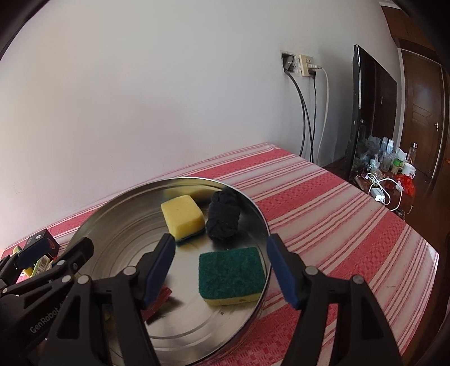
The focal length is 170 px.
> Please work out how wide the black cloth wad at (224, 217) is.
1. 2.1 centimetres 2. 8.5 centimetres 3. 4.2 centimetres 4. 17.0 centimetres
3
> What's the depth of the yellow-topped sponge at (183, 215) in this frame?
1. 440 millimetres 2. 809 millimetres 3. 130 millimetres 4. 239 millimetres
4
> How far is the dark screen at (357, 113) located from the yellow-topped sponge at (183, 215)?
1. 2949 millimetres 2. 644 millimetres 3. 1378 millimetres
2
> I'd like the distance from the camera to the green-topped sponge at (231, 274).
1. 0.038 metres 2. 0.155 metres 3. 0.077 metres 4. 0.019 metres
2
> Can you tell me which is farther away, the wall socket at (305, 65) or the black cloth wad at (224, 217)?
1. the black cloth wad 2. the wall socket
2
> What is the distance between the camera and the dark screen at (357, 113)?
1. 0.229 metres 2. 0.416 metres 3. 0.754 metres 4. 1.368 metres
2
